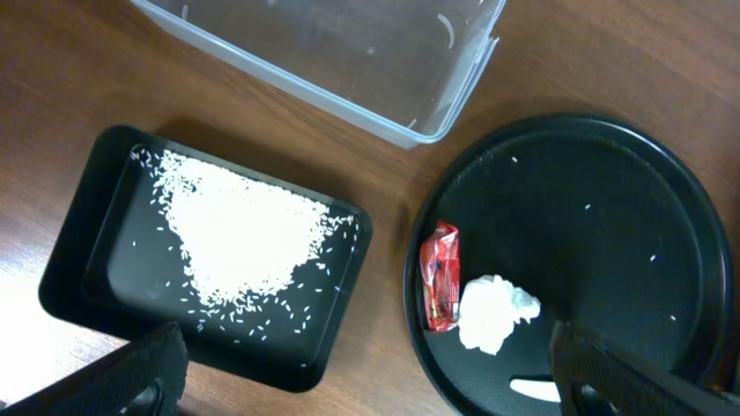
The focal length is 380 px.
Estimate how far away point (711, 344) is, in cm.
41.9
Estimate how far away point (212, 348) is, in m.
0.37
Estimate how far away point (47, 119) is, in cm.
37.5
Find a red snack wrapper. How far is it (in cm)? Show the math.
Pixel: (441, 247)
Opposite edges: (438, 222), (442, 331)
Apparent span = sqrt((442 - 438)^2 + (331 - 222)^2) = 109 px
True span ≈ 11.2 cm
Depth = focal length * true span / apparent span = 380 * 11.2 / 109 = 39.0 cm
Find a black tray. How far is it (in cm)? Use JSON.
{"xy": [106, 292], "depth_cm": 37.2}
